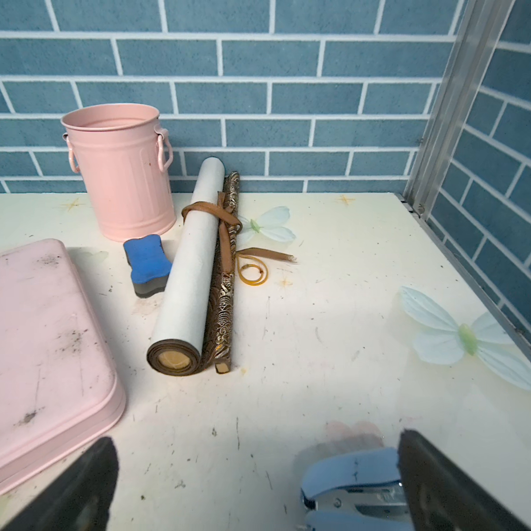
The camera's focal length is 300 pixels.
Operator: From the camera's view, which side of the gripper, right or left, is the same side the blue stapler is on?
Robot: right
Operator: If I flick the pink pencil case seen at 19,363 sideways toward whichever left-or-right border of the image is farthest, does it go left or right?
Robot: right
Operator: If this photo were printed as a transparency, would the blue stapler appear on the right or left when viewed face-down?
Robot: left
